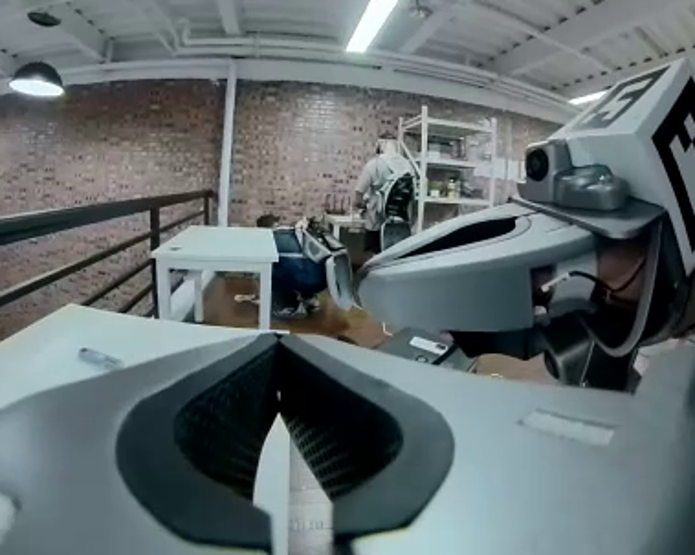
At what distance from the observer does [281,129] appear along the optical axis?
289.2 cm

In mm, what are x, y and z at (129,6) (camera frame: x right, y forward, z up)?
(-2186, 1383, 2770)

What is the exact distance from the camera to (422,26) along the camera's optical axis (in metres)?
1.966

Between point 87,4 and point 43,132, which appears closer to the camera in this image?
point 87,4

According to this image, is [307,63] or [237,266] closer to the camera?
[237,266]

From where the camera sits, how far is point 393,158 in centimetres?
272.6

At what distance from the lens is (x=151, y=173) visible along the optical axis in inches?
105.47

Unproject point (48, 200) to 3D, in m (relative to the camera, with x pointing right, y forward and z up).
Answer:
(-4.106, 2.366, 0.810)

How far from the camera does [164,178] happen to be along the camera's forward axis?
8.999ft

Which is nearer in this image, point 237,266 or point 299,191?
point 237,266

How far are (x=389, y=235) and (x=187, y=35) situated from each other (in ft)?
10.191

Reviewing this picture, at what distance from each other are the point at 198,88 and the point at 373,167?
7.752 feet

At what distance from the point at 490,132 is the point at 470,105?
2.849 ft

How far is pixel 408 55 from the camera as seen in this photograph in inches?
96.49

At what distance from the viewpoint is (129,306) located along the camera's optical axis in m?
1.275

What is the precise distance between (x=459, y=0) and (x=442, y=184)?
6.299 feet

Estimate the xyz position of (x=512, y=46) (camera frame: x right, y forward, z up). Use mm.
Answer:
(2252, 2564, 2624)

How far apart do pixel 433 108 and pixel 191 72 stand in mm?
3193

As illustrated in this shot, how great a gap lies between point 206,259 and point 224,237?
0.442 m

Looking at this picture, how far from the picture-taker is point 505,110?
3.419 meters

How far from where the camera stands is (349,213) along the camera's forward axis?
133.11 inches
